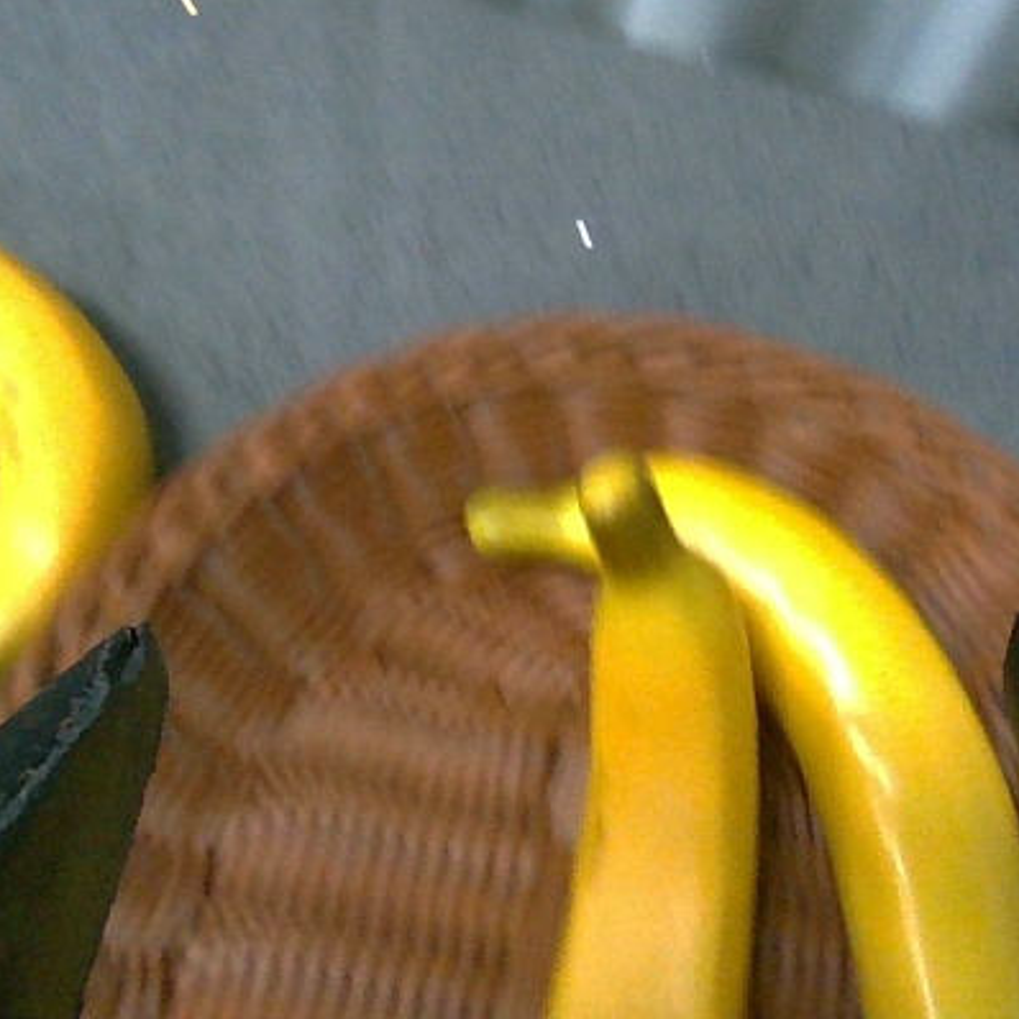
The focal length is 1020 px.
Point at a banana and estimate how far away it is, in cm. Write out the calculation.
Location: (910, 794)
Opposite edges: (799, 760), (965, 694)
Apparent size = sqrt((965 - 799)^2 + (760 - 694)^2) = 179 px
Real size ≈ 4.0 cm
Depth = focal length * real size / apparent size = 1020 * 4.0 / 179 = 22.8 cm
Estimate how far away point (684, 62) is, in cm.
42.5
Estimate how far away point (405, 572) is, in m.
0.272
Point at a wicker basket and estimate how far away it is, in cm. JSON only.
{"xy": [352, 851], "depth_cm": 24.1}
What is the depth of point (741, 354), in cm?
25.4
